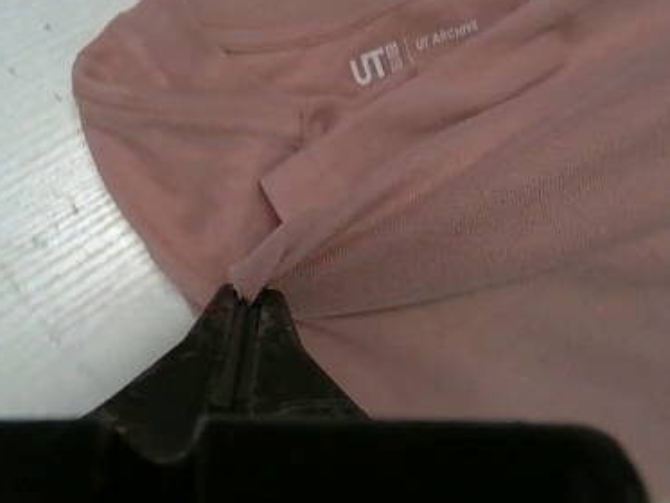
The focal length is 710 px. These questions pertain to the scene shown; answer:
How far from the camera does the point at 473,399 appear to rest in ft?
0.707

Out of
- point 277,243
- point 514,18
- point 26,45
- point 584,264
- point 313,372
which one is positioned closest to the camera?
point 313,372

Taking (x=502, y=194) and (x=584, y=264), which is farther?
(x=584, y=264)

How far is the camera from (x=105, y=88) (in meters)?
0.245

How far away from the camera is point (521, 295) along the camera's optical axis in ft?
0.674

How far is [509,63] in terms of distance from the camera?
0.271 meters

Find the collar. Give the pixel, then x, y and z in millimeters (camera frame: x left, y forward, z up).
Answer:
(309, 18), at (10, 266, 89)

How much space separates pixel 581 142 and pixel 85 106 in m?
0.165

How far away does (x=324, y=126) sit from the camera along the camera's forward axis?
0.856 ft

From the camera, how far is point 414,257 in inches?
7.09

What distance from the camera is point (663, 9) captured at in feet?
0.951

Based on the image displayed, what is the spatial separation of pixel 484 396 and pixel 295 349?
0.124m

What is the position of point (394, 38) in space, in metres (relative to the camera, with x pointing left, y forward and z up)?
(-0.023, 0.272, 0.082)

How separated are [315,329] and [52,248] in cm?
10.6

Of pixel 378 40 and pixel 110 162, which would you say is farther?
pixel 378 40

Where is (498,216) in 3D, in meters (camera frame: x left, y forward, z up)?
(-0.041, 0.181, 0.009)

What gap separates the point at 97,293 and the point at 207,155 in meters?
0.063

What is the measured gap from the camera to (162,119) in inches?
9.72
